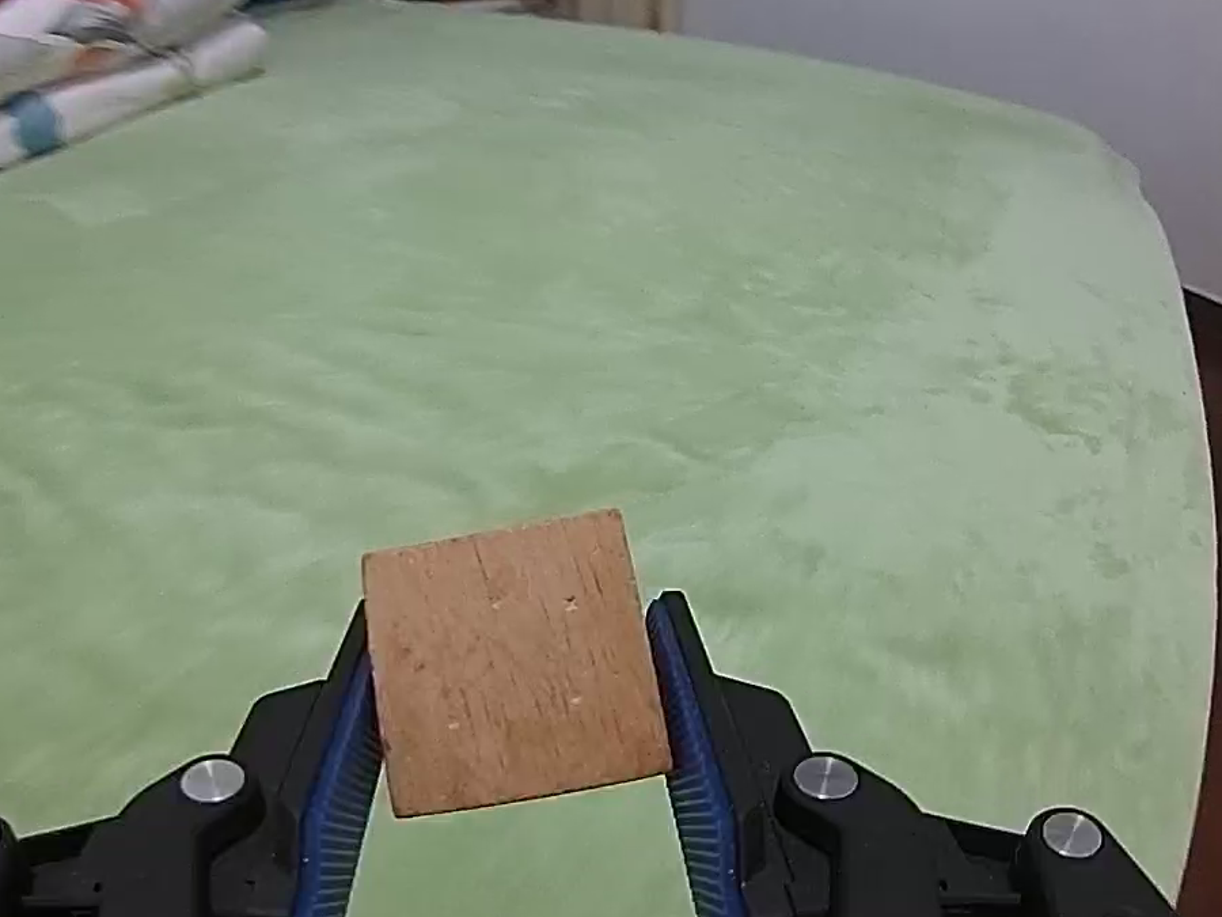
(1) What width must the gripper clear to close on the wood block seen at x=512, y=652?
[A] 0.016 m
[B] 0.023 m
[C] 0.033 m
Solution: C
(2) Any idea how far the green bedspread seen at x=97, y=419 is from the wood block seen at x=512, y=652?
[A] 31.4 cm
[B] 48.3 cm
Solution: B
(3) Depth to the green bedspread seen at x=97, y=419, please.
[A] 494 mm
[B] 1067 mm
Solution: A
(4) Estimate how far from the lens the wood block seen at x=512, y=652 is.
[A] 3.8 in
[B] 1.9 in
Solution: A
